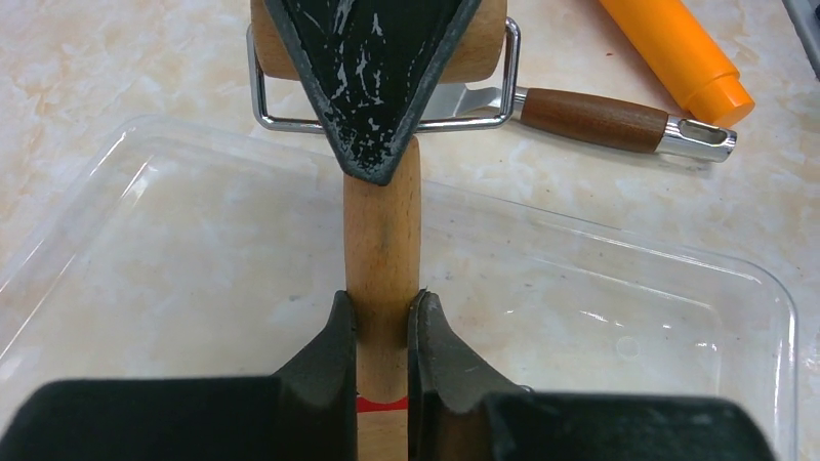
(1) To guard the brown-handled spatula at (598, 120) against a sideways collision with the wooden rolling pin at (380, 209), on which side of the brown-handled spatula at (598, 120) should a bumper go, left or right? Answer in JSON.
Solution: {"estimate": "left"}
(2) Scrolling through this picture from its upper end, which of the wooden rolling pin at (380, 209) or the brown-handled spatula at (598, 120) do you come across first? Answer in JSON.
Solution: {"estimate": "the brown-handled spatula"}
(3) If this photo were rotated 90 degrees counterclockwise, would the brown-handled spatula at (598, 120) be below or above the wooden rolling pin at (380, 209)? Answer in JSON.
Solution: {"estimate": "above"}
